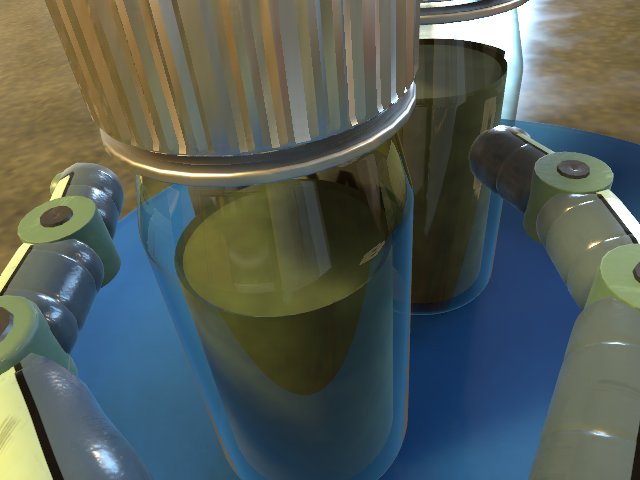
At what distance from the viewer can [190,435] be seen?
0.11m

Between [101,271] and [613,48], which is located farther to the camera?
[613,48]

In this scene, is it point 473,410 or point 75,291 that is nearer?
point 75,291

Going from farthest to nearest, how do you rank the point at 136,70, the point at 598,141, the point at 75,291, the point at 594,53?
the point at 594,53
the point at 598,141
the point at 75,291
the point at 136,70

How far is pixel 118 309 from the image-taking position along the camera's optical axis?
0.14 meters

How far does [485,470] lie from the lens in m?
0.10

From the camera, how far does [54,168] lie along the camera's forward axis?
23.3 centimetres

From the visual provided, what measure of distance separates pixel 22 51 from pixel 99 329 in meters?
0.34

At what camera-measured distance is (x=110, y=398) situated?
119 millimetres

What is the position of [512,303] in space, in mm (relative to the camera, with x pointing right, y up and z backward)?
(51, -17, -137)

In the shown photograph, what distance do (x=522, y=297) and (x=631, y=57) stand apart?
204 mm

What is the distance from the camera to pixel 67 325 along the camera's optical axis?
0.220ft

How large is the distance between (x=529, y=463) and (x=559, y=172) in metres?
0.06

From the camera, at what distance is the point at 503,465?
10.4 cm

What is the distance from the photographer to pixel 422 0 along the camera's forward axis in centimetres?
8.7

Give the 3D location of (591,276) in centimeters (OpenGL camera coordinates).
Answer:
(3.3, -0.4, -6.3)

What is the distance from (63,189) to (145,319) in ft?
0.20

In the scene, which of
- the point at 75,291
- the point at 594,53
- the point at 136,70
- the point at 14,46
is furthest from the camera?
the point at 14,46

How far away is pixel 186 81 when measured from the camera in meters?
0.05

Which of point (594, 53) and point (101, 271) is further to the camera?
point (594, 53)

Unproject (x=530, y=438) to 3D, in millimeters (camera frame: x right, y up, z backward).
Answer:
(44, -41, -108)

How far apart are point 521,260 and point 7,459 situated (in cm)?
13.5

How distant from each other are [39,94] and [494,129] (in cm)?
30.2
